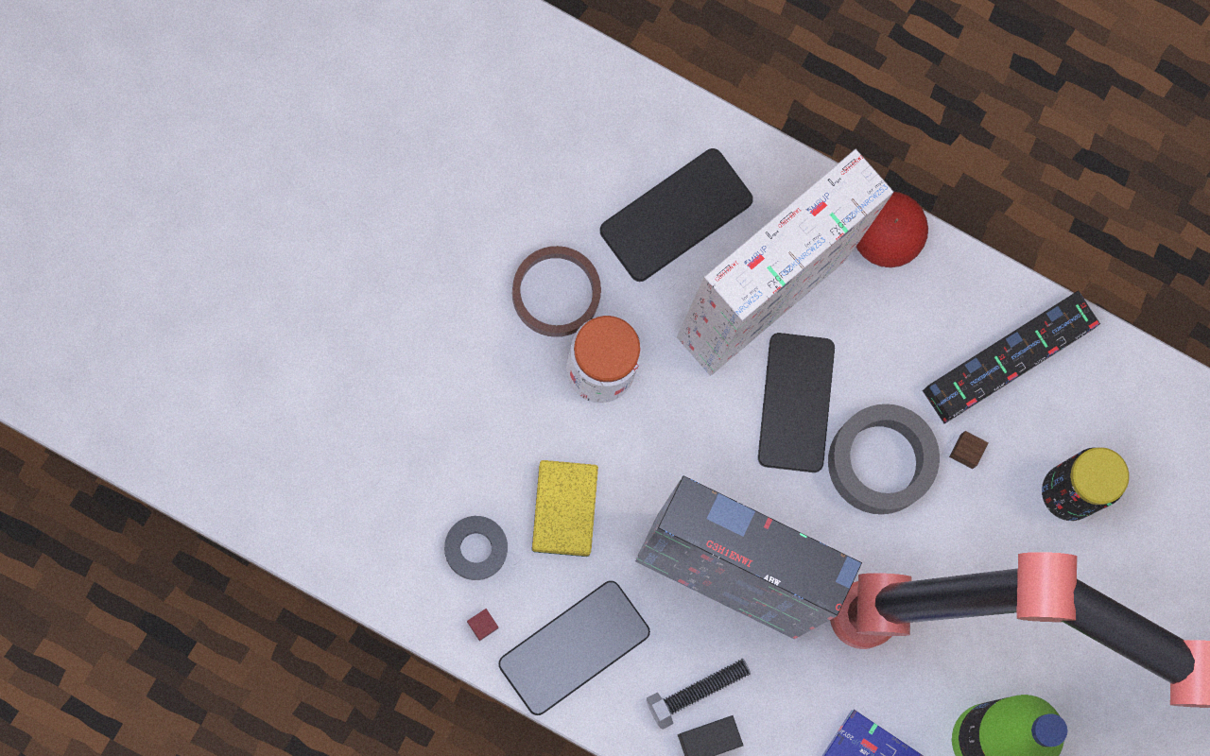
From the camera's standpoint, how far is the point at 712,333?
268.3 centimetres

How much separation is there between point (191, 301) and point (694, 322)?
1.740 ft

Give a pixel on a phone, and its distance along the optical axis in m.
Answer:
(676, 214), 2.864 m

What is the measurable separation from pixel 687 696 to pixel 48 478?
1.035 meters

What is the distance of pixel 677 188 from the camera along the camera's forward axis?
9.411ft

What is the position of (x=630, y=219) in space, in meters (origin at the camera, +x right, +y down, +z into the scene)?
(0.027, -0.166, 2.860)

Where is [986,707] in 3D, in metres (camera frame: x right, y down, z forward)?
(0.375, 0.324, 2.680)

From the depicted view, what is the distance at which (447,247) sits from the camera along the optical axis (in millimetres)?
2853

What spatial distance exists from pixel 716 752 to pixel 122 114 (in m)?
0.906

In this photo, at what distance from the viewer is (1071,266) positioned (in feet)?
11.598

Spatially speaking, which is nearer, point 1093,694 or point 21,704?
point 1093,694

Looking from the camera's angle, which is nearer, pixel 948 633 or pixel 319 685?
pixel 948 633

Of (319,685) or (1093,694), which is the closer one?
(1093,694)

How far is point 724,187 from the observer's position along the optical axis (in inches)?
113.05

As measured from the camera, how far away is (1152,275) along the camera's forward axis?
353.9 centimetres

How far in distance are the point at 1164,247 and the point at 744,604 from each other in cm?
108.6

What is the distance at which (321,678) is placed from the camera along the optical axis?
3.397 m

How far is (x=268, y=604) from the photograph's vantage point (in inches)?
134.19
